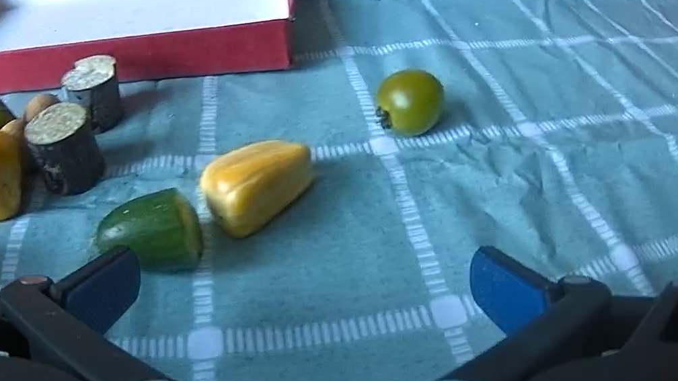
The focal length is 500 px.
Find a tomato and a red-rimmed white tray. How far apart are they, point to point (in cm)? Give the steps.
Tomato: pixel (411, 96), depth ≈ 24.7 cm
Red-rimmed white tray: pixel (198, 11), depth ≈ 39.9 cm
Gap across the image ≈ 16.2 cm
Depth gap = 39.9 − 24.7 = 15.2 cm
Distance = √(gap across the image² + depth gap²) = √(16.2² + 15.2²) = 22.2 cm
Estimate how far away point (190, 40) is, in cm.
29.5
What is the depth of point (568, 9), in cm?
41.1
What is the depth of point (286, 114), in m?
0.28
